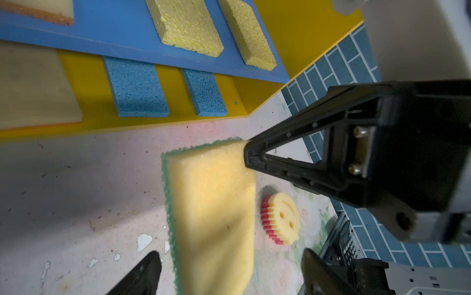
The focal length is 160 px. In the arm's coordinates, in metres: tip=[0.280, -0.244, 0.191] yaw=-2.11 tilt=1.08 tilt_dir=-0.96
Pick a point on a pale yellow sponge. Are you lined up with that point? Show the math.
Pale yellow sponge: at (182, 19)
Where the gripper would land if it went straight down: (144, 255)
Gap right in the image: about -0.047 m (as if seen from straight overhead; perspective puts the point's pixel right of the landing spot)
Gap up in the image: about 0.206 m
Image right, in the arm's axes = (cos(yaw), sin(yaw)) = (cos(-2.11), sin(-2.11)) = (-0.513, -0.858)
Image up, in the arm's axes = (-sin(yaw), cos(yaw)) = (0.858, -0.513)
Move = gap right * image right + gap up * image up = -0.047 * (-0.513, -0.858) + 0.206 * (0.858, -0.513) = (0.201, -0.065) m
New position = tip + move = (0.280, -0.244) + (0.201, -0.065) = (0.481, -0.309) m
Length of the move = sqrt(0.201^2 + (-0.065)^2) = 0.211 m
Lined up (within 0.02 m)? 0.211 >= 0.02, so no
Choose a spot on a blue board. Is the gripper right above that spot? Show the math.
Blue board: at (111, 29)
Where the gripper would land if it went straight down: (144, 255)
Gap right in the image: about -0.094 m
Gap up in the image: about 0.158 m
Image right, in the arm's axes = (cos(yaw), sin(yaw)) = (cos(-2.11), sin(-2.11)) = (-0.513, -0.858)
Image up, in the arm's axes = (-sin(yaw), cos(yaw)) = (0.858, -0.513)
Move = gap right * image right + gap up * image up = -0.094 * (-0.513, -0.858) + 0.158 * (0.858, -0.513) = (0.184, 0.000) m
New position = tip + move = (0.280, -0.244) + (0.184, 0.000) = (0.464, -0.244) m
Length of the move = sqrt(0.184^2 + 0.000^2) = 0.184 m
Lined up (within 0.02 m)? 0.184 >= 0.02, so no
